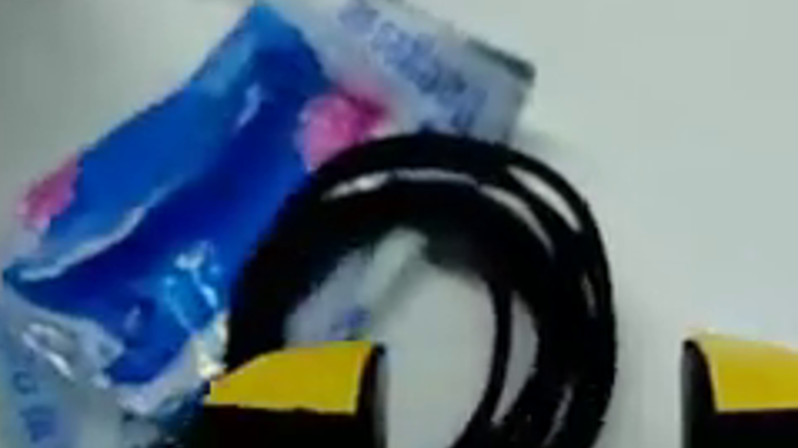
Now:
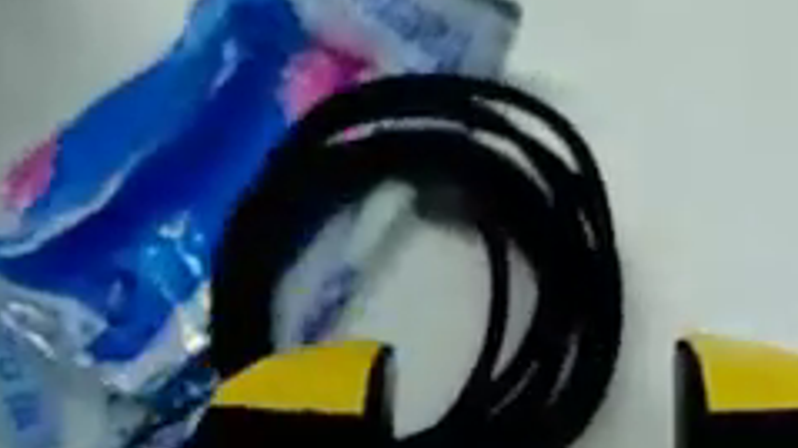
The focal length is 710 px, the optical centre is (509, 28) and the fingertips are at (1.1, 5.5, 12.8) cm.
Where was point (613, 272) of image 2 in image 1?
[609, 333]
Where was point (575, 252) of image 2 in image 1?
[576, 312]
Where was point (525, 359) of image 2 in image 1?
[522, 410]
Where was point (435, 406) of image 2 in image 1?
[435, 445]
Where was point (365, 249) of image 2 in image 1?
[376, 291]
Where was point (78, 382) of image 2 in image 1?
[95, 402]
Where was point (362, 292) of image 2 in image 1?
[371, 332]
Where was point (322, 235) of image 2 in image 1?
[334, 276]
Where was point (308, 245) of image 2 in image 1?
[321, 284]
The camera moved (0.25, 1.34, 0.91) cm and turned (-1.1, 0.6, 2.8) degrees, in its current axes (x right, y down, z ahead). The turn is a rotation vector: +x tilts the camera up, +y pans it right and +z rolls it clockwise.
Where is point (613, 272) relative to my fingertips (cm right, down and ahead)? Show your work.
Match in image 1: (609, 333)
Lens distortion: too large to triangulate
Depth by eye ≈ 14.1 cm
Right of the camera ≈ 2.2 cm
Down from the camera ≈ 5.1 cm
From the fingertips = (right, down, depth) - fingertips = (2.2, 5.1, 14.1) - (1.1, 5.5, 12.8) = (1.1, -0.4, 1.3) cm
Would closing now pinch that exact spot? maybe
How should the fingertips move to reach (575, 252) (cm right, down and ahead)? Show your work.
Match in image 1: (576, 312)
Lens distortion: too large to triangulate
Depth by eye ≈ 14.9 cm
Right of the camera ≈ 1.5 cm
Down from the camera ≈ 4.9 cm
From the fingertips = (right, down, depth) - fingertips = (1.5, 4.9, 14.9) - (1.1, 5.5, 12.8) = (0.4, -0.6, 2.1) cm
Would closing now pinch that exact spot? no
